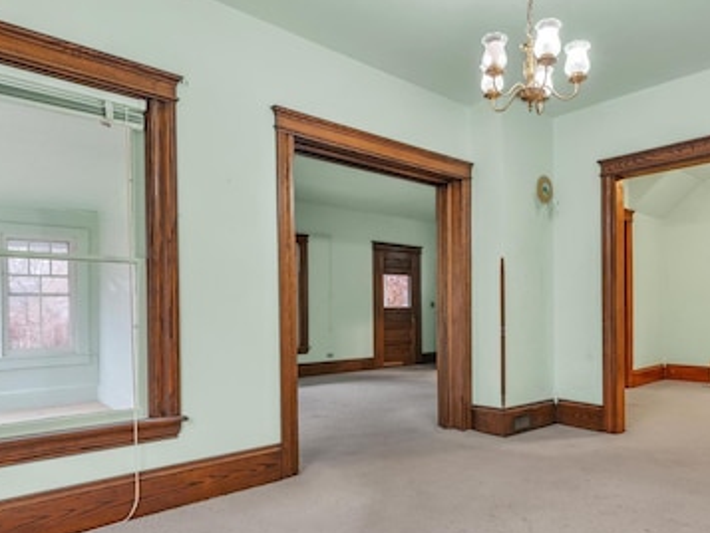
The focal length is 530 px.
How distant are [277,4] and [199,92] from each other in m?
0.67

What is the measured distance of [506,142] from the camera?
4313 millimetres

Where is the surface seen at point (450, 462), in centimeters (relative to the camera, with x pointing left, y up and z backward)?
(-65, -133, -341)

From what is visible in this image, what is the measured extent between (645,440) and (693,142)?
89.6 inches

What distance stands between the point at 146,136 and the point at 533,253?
302cm

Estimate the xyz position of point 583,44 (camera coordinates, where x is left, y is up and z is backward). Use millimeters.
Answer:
(-1021, 969, -2320)

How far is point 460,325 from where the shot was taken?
4388 mm

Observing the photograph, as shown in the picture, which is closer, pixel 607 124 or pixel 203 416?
pixel 203 416

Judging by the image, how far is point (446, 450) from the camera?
12.2 ft

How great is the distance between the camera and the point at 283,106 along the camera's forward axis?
345 centimetres

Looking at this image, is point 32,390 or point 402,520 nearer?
point 402,520

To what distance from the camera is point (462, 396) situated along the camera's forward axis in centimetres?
433

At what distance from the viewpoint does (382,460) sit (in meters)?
3.54

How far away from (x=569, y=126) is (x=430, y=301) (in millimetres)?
6172

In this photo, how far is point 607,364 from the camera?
13.4 ft

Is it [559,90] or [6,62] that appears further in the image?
[559,90]

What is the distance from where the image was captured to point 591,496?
105 inches

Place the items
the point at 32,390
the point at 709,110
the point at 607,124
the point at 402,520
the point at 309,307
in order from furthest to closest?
1. the point at 309,307
2. the point at 607,124
3. the point at 709,110
4. the point at 32,390
5. the point at 402,520

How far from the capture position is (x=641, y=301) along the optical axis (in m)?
6.79

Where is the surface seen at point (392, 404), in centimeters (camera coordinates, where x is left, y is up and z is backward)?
(-44, -153, -570)

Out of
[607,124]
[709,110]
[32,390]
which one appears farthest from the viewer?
[607,124]

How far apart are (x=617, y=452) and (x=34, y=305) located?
370cm

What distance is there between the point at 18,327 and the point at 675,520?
133 inches
